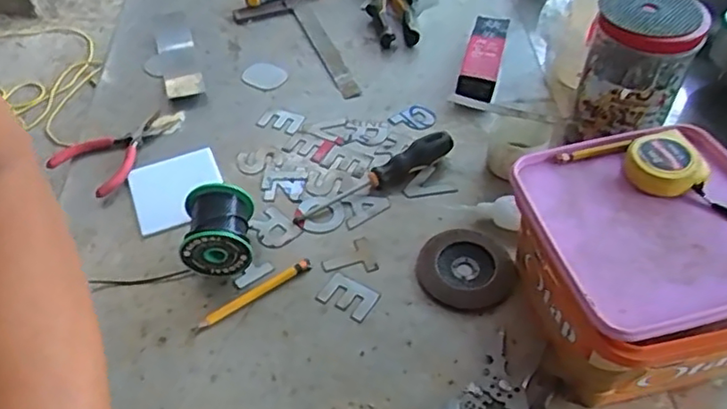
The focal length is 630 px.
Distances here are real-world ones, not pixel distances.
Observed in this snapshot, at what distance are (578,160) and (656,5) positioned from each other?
0.652 feet

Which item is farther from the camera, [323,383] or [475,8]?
[475,8]

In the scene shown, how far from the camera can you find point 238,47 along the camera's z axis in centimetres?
89.3

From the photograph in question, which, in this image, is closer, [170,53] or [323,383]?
[323,383]

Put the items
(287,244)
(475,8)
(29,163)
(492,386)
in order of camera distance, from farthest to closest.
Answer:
1. (475,8)
2. (287,244)
3. (492,386)
4. (29,163)

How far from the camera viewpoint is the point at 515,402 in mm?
536

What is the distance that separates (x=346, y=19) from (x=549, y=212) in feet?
1.758

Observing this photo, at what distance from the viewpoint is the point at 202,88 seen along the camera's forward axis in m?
0.832

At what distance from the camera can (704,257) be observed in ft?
1.624

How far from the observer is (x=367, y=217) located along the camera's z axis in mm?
691

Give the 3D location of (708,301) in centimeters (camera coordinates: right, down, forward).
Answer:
(25.0, 7.0, 46.3)

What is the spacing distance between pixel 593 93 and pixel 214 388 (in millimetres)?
501

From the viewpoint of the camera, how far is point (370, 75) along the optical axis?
85.8 cm

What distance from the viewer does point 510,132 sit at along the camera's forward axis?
762 millimetres

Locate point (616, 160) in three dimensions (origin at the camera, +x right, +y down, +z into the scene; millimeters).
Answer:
(224, -39, 567)

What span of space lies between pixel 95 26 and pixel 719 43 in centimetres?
206.8

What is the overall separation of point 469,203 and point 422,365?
20.4 centimetres

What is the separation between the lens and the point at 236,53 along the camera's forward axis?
2.902ft

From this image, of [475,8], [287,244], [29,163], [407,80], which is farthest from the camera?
[475,8]

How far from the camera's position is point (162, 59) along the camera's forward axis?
34.58 inches

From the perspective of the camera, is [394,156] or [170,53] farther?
[170,53]

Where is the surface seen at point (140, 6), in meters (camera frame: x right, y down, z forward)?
(-0.351, -0.310, 0.982)

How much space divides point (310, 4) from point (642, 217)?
24.49 inches
